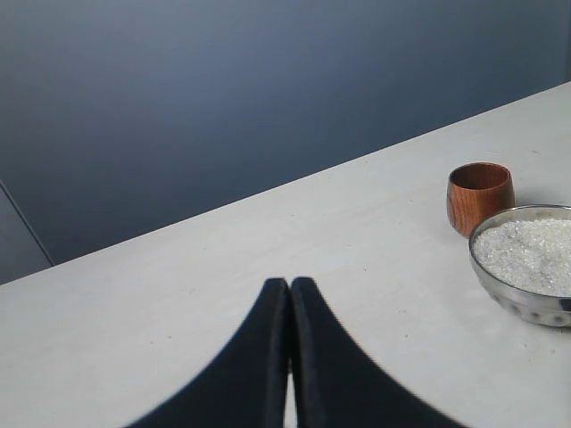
Out of the spot at pixel column 523, row 316 and the spot at pixel column 543, row 221, closest to the camera is the spot at pixel column 523, row 316.
Between the spot at pixel column 317, row 168 and the spot at pixel column 446, row 224, the one lying at greater depth is the spot at pixel column 317, row 168.
The spot at pixel column 464, row 403 sits 37 cm from the camera.
Comparing how far the spot at pixel column 142, row 44 and the spot at pixel column 255, row 399 are from the camera, the nearer is the spot at pixel column 255, row 399.
